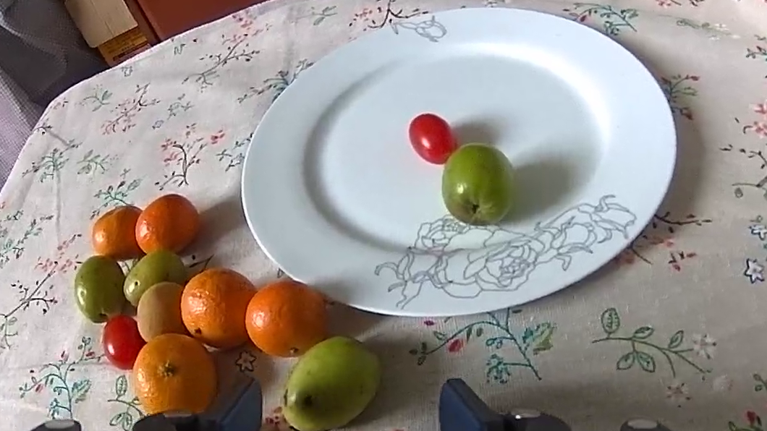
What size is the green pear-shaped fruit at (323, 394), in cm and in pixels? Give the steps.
Physical span ≈ 3.7 cm
Endpoints: (294, 429), (364, 345)
Apparent span = √((364 - 294)² + (429 - 345)²) = 109 px
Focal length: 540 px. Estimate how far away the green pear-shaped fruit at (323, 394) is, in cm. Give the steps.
Depth = focal length · physical span / apparent span = 540 · 3.7 / 109 = 18.3 cm
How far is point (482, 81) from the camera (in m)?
0.263
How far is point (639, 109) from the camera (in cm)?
21.1
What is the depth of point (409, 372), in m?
0.187
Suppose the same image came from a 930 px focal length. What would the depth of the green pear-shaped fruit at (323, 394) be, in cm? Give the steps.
Depth = focal length · physical span / apparent span = 930 · 3.7 / 109 = 31.6 cm
